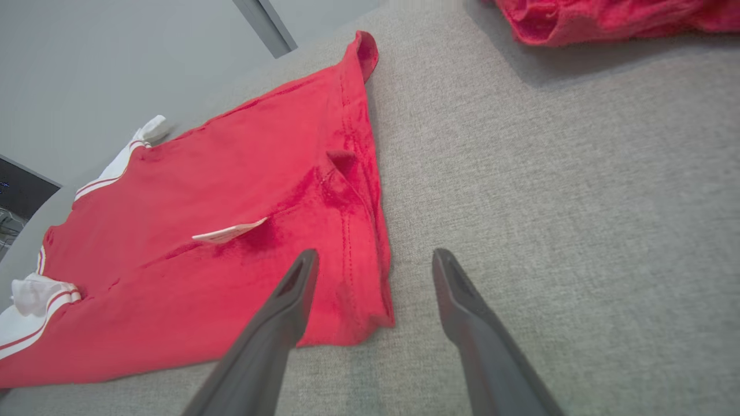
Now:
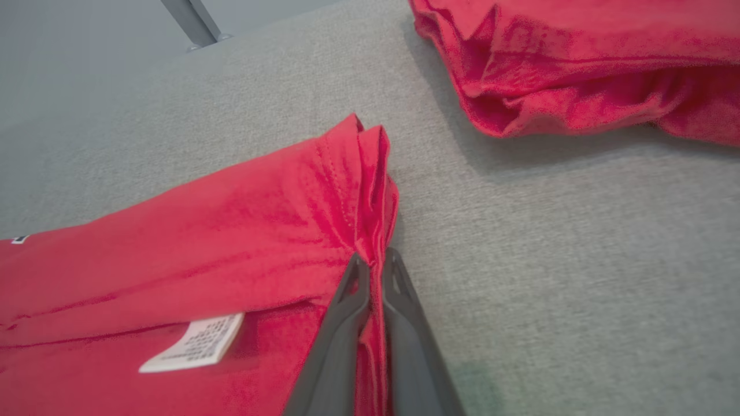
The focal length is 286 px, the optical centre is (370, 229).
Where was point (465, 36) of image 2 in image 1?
out of view
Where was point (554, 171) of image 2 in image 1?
[600, 76]
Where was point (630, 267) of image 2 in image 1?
[672, 135]
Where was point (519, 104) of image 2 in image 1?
[557, 13]
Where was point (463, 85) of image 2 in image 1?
[515, 15]
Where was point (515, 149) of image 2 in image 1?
[565, 66]
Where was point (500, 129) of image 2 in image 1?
[545, 38]
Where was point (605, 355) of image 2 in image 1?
[649, 197]
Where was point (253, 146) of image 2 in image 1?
hidden
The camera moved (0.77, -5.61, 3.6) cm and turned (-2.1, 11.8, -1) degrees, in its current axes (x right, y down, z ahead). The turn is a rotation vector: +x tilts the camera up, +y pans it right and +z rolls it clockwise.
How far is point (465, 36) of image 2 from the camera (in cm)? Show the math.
Same point in image 1: out of view, so can't triangulate
Depth ≈ 10.5 cm
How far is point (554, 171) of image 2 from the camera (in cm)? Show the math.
Same point in image 1: (600, 76)
Lens distortion: too large to triangulate
Depth ≈ 12.2 cm
